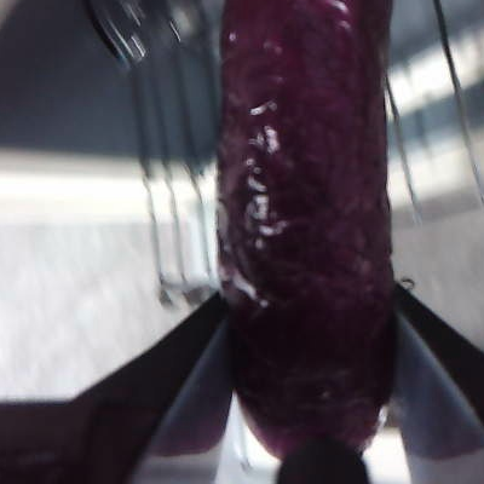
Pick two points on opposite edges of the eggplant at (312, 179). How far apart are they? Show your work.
Real span: about 3.2 cm
Edges: (218, 180), (386, 179)
Apparent span = sqrt((386 - 218)^2 + (180 - 179)^2) = 168 px
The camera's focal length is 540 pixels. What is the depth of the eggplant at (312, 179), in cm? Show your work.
Depth = focal length * real span / apparent span = 540 * 3.2 / 168 = 10.3 cm
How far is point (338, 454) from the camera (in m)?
0.078
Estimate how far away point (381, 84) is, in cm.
10.5
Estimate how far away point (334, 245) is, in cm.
9.7
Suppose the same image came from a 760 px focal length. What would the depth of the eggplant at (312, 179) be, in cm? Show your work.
Depth = focal length * real span / apparent span = 760 * 3.2 / 168 = 14.5 cm
